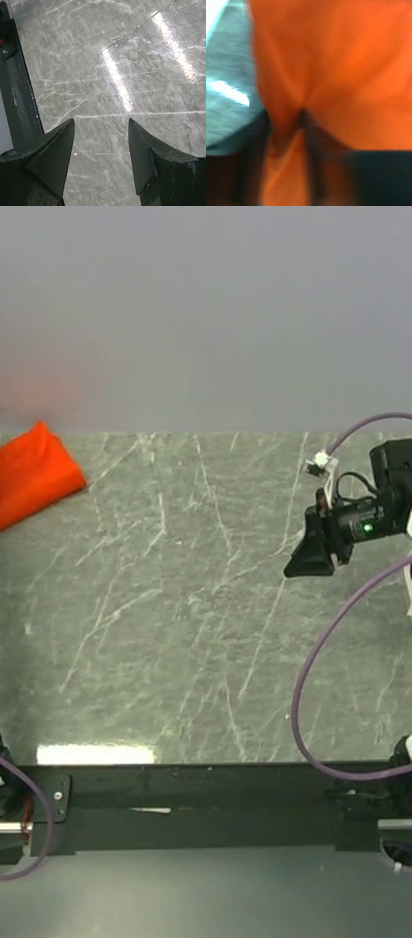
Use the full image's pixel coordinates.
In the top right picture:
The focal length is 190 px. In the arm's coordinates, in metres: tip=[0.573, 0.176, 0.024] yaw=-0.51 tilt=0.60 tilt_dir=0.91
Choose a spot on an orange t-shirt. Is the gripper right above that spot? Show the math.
Orange t-shirt: at (348, 59)
Going straight down, the gripper lands at: (285, 112)
Offset right in the image ≈ 0.043 m
Offset up in the image ≈ 0.042 m
Image right, in the arm's axes = (cos(yaw), sin(yaw)) = (cos(-0.51), sin(-0.51)) = (0.873, -0.488)
Image up, in the arm's axes = (-sin(yaw), cos(yaw)) = (0.488, 0.873)
Move = offset right * image right + offset up * image up = 0.043 * (0.873, -0.488) + 0.042 * (0.488, 0.873) = (0.058, 0.016) m
Target = tip + move = (0.573, 0.176) + (0.058, 0.016) = (0.631, 0.192) m
Length of the move = sqrt(0.058^2 + 0.016^2) = 0.060 m
Lined up (within 0.02 m)? 0.060 >= 0.02, so no
